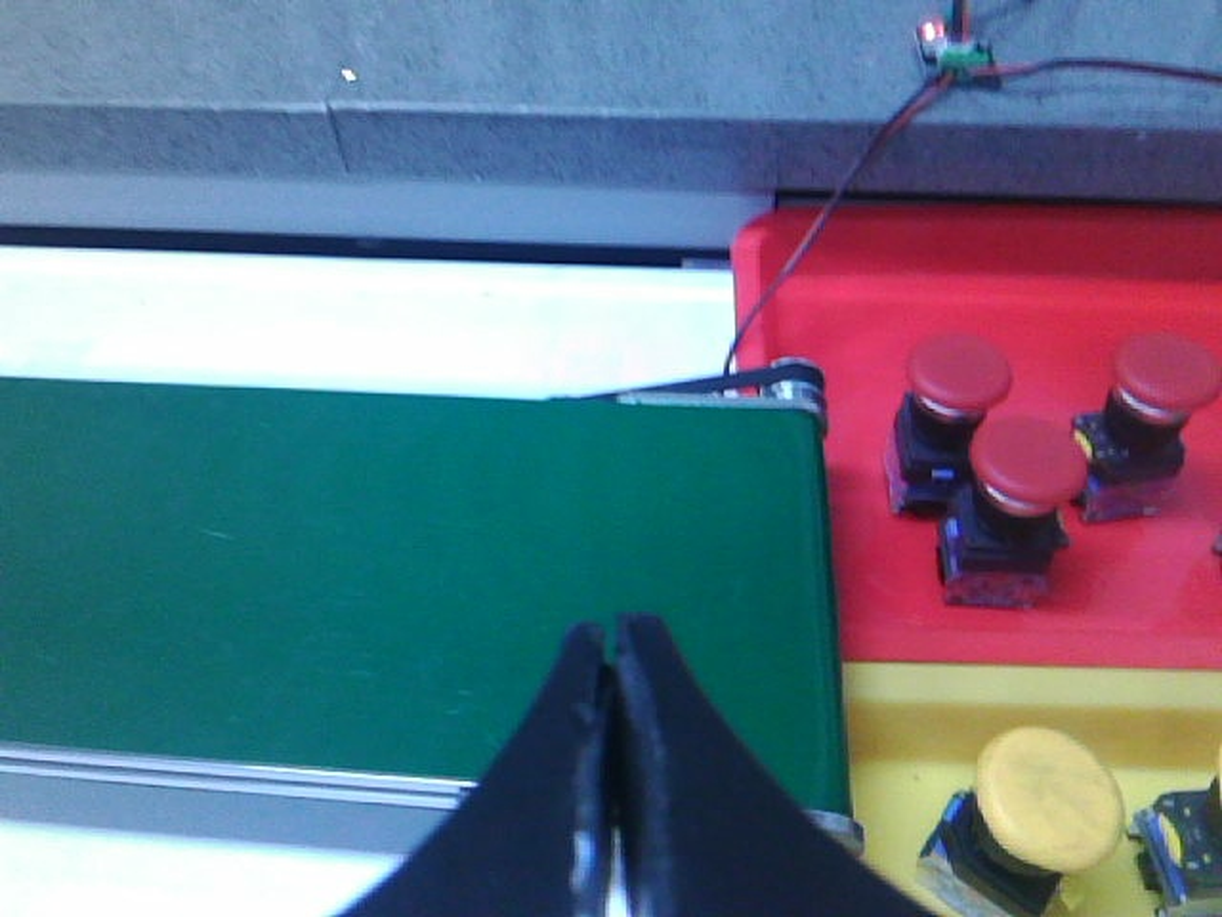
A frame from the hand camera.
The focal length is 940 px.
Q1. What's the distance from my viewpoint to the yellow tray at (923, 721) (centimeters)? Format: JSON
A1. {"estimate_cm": 32.1}

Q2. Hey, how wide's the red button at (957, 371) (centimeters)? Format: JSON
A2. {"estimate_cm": 3.6}

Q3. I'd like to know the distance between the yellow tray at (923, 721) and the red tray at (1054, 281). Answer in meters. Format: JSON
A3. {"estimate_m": 0.273}

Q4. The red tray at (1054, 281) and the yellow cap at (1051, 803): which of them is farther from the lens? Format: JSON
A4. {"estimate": "red tray"}

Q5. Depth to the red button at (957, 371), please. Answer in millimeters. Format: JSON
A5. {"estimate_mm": 351}

